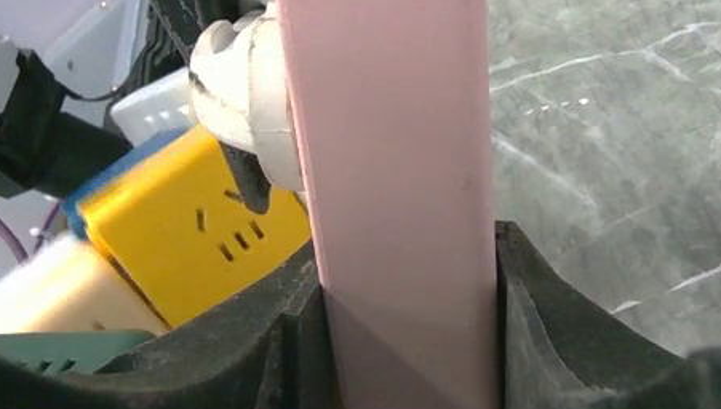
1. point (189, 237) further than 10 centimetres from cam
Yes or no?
Yes
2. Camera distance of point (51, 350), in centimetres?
18.0 centimetres
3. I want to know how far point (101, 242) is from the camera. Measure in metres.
0.229 metres
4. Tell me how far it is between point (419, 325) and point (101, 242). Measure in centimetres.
14.9 centimetres
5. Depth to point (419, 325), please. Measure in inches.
4.3 inches
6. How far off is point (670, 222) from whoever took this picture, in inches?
10.5 inches
